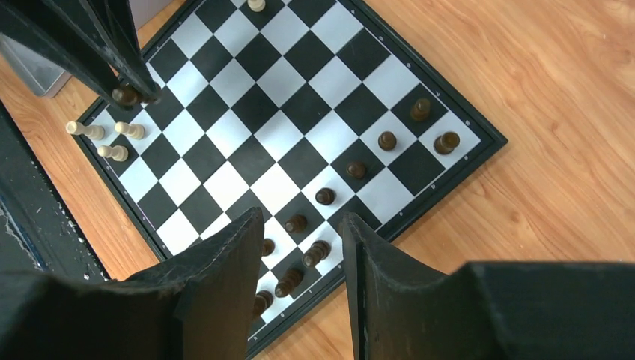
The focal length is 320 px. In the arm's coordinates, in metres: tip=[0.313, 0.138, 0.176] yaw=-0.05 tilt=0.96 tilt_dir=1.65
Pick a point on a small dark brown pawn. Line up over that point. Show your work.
Small dark brown pawn: at (318, 251)
Going straight down, the gripper lands at: (337, 209)
Error right in the image ≈ -0.015 m
Error up in the image ≈ -0.034 m
Image right, in the arm's axes = (cos(yaw), sin(yaw)) = (cos(-0.05), sin(-0.05)) = (0.999, -0.050)
Image up, in the arm's axes = (-sin(yaw), cos(yaw)) = (0.050, 0.999)
Move = error right · image right + error up · image up = -0.015 · (0.999, -0.050) + (-0.034) · (0.050, 0.999) = (-0.017, -0.033) m
Goal = tip + move = (0.313, 0.138) + (-0.017, -0.033) = (0.296, 0.105) m
Length of the move = √((-0.017)² + (-0.033)²) = 0.037 m
Already lined up (within 0.02 m)? 0.037 ≥ 0.02, so no
